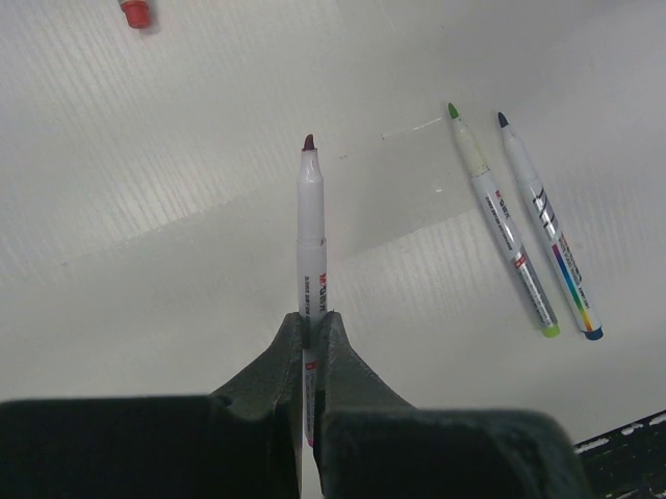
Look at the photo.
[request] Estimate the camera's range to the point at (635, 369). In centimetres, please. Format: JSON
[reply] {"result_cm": 23.8}
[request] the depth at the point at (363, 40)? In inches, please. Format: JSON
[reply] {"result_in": 7.1}
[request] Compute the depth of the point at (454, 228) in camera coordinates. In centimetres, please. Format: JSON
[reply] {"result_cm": 20.5}
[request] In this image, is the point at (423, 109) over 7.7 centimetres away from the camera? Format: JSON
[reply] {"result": true}
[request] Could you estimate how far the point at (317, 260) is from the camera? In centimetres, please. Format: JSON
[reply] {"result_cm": 12.6}
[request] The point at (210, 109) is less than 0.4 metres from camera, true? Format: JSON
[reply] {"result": true}
